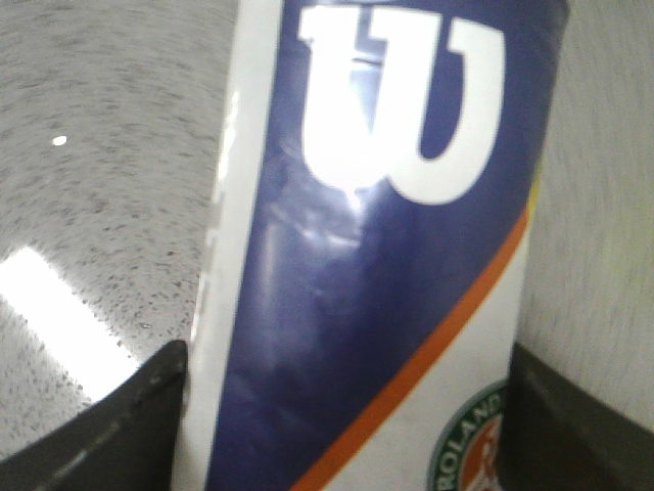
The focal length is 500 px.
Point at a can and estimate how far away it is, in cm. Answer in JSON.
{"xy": [355, 321], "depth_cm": 7.4}
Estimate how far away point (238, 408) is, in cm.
7.6
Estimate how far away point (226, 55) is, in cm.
27.9
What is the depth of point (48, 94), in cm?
26.5
